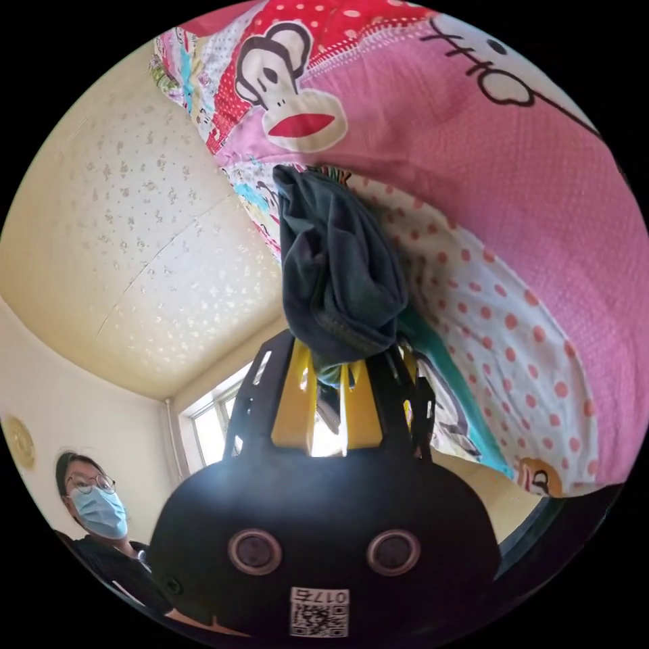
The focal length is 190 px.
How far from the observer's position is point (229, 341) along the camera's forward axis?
211.6cm

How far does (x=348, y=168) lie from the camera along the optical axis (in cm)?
14.1

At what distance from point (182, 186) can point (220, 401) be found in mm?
2412

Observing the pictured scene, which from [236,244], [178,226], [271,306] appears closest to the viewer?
[178,226]

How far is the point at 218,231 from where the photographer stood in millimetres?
1199

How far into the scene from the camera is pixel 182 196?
86.8cm

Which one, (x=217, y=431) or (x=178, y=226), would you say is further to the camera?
(x=217, y=431)

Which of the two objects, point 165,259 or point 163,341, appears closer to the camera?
point 165,259

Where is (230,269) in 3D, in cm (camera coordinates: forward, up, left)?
(149.8, 54.3, 79.3)

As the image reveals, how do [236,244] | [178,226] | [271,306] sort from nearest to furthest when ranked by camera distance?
[178,226] < [236,244] < [271,306]

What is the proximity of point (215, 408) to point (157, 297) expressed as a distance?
161.8 centimetres

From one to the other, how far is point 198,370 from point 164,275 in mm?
1400

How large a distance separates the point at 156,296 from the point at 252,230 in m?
1.002

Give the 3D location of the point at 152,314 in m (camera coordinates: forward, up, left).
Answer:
(1.316, 0.154, 1.543)

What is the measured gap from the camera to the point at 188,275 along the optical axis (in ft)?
4.289

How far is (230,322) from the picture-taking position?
1934 millimetres

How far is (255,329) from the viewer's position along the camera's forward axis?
2214mm

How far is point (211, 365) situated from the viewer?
2224 millimetres

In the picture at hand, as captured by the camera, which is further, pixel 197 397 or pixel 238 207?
pixel 197 397

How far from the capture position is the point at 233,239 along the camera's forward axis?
4.328ft

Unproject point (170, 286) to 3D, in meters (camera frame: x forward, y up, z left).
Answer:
(1.266, 0.379, 1.264)

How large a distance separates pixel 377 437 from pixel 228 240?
5.391 feet

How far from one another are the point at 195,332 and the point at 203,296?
463 mm
